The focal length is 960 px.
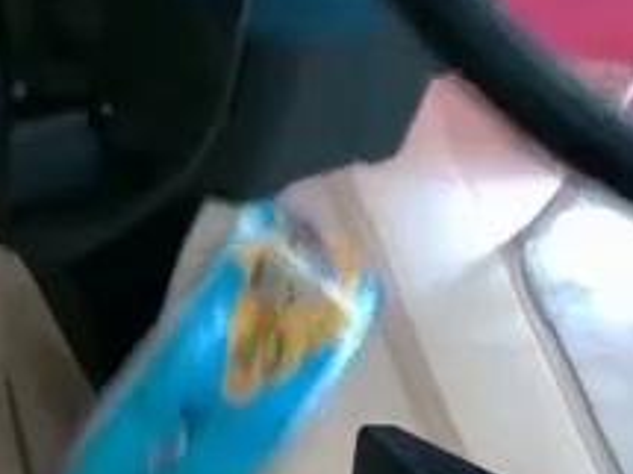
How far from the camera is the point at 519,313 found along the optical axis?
33.6cm

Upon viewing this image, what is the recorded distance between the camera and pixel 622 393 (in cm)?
33.4

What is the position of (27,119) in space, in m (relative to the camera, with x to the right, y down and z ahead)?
(-0.056, -0.023, 0.183)

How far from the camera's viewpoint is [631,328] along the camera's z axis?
0.354m

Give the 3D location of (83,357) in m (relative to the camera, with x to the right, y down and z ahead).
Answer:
(-0.060, 0.031, 0.241)

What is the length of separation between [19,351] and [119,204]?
7.5 cm

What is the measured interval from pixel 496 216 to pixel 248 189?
202 millimetres

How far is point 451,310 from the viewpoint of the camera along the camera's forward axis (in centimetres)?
32.4

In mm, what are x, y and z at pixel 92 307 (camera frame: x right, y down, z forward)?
(-53, 16, 223)

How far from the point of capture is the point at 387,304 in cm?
31.3

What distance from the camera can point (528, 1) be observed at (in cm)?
39.4

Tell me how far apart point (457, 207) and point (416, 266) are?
35mm

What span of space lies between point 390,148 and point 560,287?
0.604 feet

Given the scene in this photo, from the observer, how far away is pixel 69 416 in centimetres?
24.4

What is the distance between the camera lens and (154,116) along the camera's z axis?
17.7 cm

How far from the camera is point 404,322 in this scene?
31.2cm

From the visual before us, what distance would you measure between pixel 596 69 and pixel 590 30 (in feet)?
0.069
